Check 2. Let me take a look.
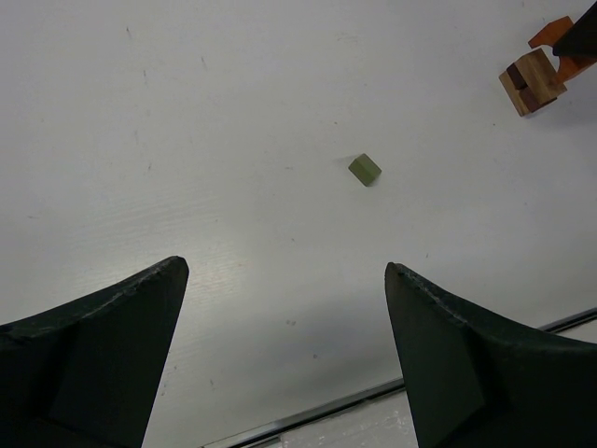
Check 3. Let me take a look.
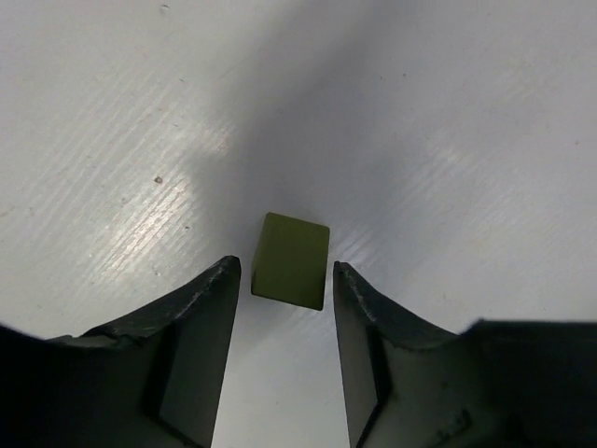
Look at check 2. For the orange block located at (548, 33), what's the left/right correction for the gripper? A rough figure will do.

Right by 27 centimetres.

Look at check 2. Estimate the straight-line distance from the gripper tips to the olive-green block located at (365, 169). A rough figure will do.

Around 27 centimetres.

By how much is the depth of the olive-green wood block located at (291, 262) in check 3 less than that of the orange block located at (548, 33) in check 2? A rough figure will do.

24 centimetres.

